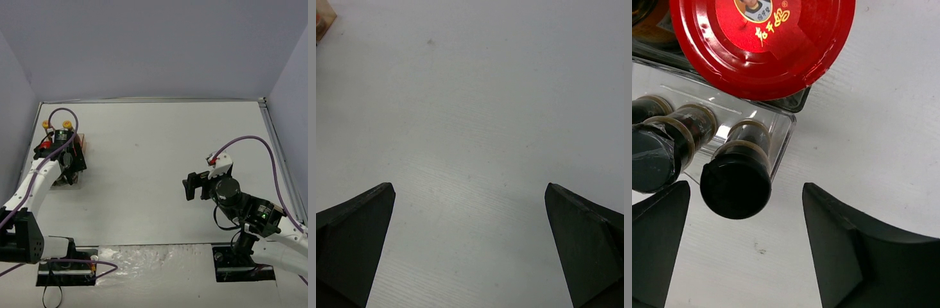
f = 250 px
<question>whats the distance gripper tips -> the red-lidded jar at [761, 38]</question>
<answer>From the fingertips, the distance to the red-lidded jar at [761, 38] comes to 8.5 centimetres.</answer>
